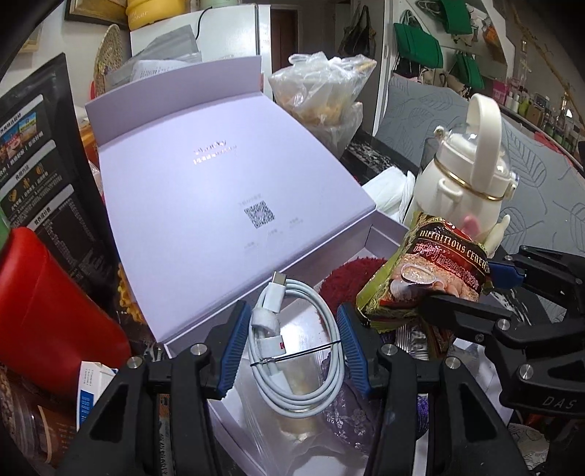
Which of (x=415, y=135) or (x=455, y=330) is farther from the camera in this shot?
(x=415, y=135)

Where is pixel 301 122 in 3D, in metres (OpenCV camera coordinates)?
(0.015, -0.182, 0.290)

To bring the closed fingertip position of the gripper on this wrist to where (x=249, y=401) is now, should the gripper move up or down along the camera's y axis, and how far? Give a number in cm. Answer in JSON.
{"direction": "down", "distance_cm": 8.0}

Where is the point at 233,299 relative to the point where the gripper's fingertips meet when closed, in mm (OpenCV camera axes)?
(-38, 0, 12)

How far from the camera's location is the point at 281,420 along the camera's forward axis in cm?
12.6

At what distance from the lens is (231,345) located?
0.080 m

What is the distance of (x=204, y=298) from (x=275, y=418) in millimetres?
101

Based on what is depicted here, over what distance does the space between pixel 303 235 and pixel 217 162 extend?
0.329ft

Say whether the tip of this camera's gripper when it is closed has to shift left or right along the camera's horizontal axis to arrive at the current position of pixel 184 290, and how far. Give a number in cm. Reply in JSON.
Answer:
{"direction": "left", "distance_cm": 7.1}

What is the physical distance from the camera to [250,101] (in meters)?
0.233

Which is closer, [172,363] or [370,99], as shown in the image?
[172,363]

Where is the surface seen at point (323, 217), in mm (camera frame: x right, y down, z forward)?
(27, -25, 185)

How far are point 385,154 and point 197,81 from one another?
1.370ft

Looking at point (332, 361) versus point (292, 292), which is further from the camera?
point (292, 292)

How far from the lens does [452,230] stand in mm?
105

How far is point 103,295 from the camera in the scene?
175 millimetres

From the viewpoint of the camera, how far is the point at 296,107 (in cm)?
25.5

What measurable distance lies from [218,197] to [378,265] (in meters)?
0.139

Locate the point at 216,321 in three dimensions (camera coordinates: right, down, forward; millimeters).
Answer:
(-50, 50, 140)

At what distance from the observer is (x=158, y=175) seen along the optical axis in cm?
16.3

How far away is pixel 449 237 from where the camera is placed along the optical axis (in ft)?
0.338

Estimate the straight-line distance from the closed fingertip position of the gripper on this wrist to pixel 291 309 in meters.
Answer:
0.069

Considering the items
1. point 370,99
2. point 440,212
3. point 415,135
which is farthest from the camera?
point 370,99

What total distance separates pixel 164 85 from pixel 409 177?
0.356 meters

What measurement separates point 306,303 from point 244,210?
9.9cm

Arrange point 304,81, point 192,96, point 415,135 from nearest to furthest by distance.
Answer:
point 192,96 < point 304,81 < point 415,135

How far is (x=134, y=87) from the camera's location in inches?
5.70
